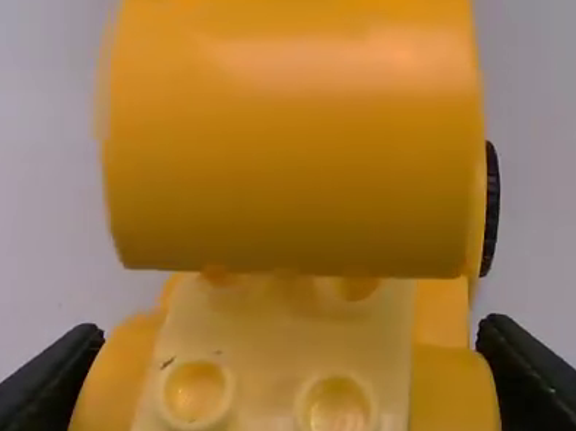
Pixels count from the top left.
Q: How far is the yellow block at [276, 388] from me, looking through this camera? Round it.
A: Judging by eye, the yellow block at [276, 388] is 6 cm from the camera.
